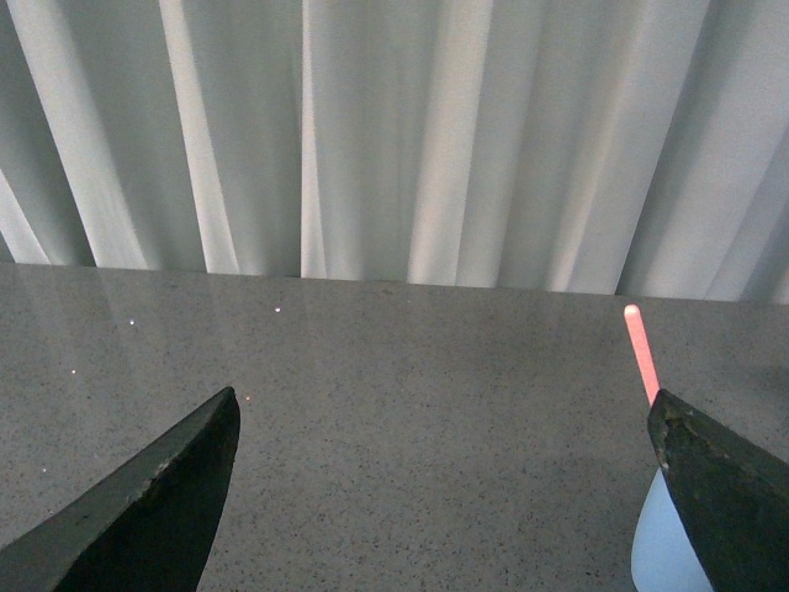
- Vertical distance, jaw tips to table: 10.5 inches
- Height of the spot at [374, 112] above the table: 8.8 inches
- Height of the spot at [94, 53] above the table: 10.9 inches
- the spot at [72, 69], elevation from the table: 10.3 inches
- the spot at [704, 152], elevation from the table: 7.9 inches
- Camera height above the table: 13.3 inches
